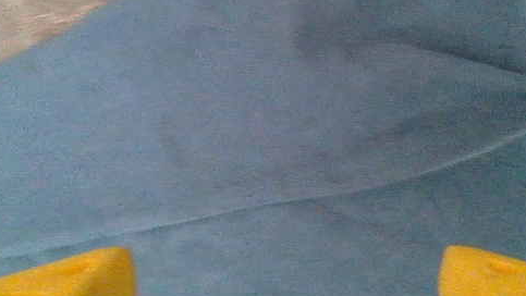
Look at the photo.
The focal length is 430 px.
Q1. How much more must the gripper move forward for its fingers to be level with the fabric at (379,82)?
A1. 64 millimeters

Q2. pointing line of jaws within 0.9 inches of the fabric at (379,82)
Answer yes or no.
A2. No

